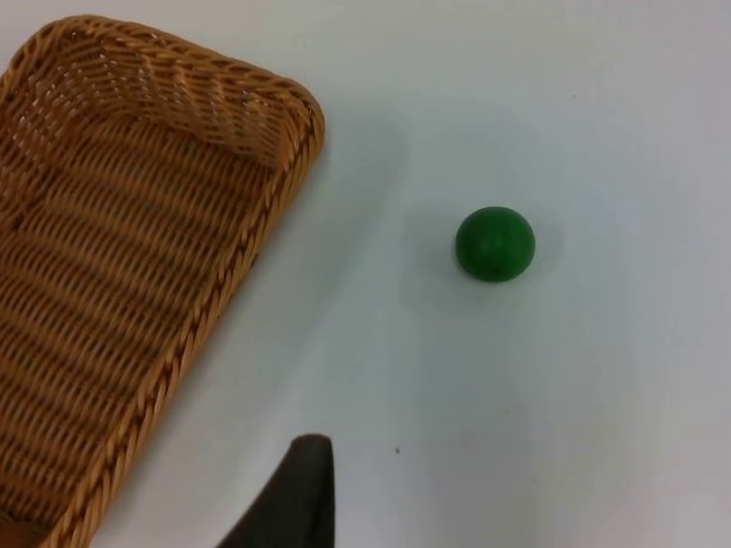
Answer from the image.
Question: Depth to the green ball, please. In m, please.
Answer: 0.383 m

Question: What is the distance between the camera and point (591,459), in m?
Answer: 0.367 m

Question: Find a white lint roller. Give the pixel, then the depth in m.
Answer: no white lint roller in view

Question: What's the distance to point (612,383) from the camera position, in m?
Answer: 0.383 m

